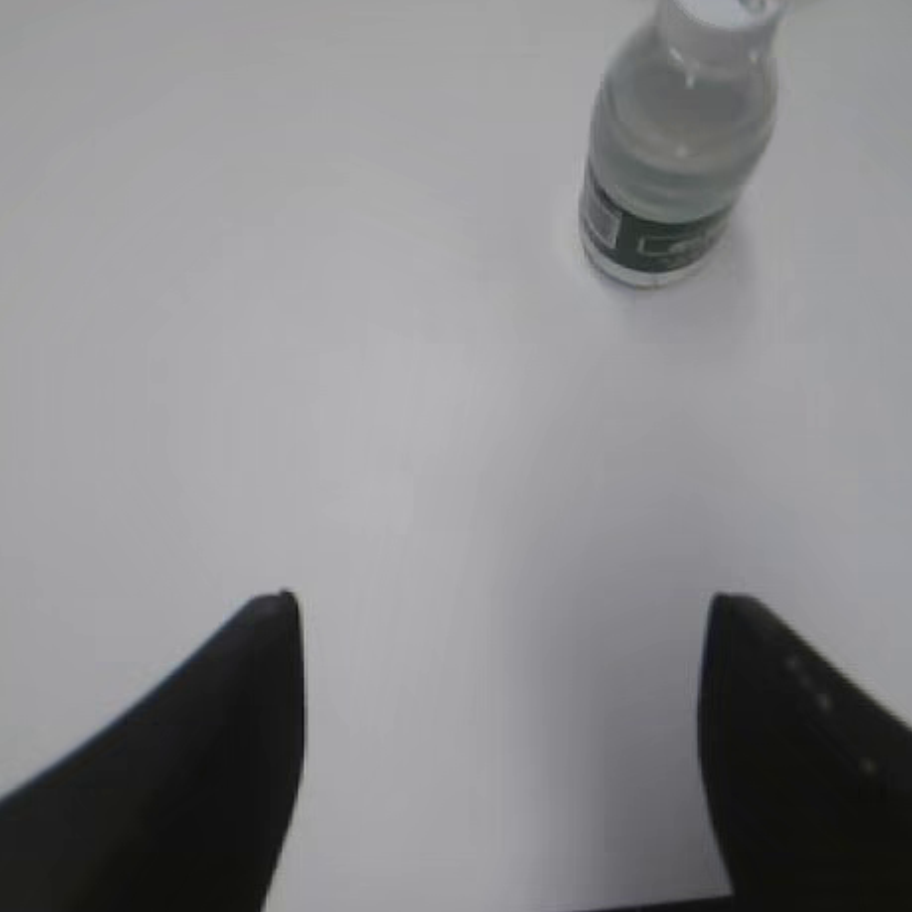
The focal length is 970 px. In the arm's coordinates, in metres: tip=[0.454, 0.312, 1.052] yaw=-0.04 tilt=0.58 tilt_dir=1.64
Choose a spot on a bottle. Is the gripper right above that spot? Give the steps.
Bottle: at (682, 120)
Where the gripper would land: (532, 632)
Gap right in the image ≈ 0.047 m
Gap up in the image ≈ 0.153 m
Image right, in the arm's axes = (cos(yaw), sin(yaw)) = (cos(-0.04), sin(-0.04)) = (0.999, -0.040)
Image up, in the arm's axes = (-sin(yaw), cos(yaw)) = (0.040, 0.999)
Move = gap right · image right + gap up · image up = 0.047 · (0.999, -0.040) + 0.153 · (0.040, 0.999) = (0.053, 0.151) m
New position = tip + move = (0.454, 0.312) + (0.053, 0.151) = (0.507, 0.463) m
Distance to move = √(0.053² + 0.151²) = 0.160 m
Lined up (within 0.02 m)? 0.160 ≥ 0.02, so no
